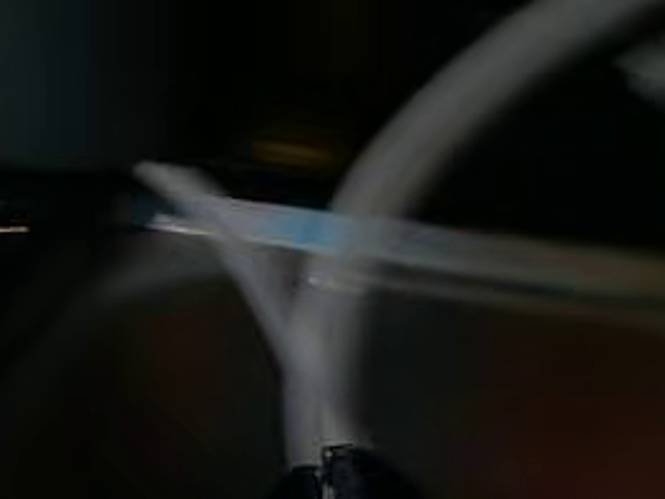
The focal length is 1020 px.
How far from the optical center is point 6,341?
34.1 cm

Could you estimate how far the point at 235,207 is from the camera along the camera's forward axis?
0.455m

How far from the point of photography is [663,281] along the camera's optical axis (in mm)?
434

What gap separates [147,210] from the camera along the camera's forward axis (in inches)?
17.73

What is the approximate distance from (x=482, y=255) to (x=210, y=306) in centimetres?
11.9

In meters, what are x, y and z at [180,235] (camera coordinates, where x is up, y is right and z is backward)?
(0.006, -0.067, -0.444)

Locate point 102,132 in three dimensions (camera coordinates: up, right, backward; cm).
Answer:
(5.1, -9.9, -43.6)

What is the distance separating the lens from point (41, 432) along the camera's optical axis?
0.349 metres

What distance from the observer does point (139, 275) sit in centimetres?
42.2

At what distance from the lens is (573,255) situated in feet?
1.456

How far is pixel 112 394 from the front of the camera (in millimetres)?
401

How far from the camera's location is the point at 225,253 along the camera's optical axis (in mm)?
435

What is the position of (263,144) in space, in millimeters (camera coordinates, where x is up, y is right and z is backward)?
(49, -33, -480)
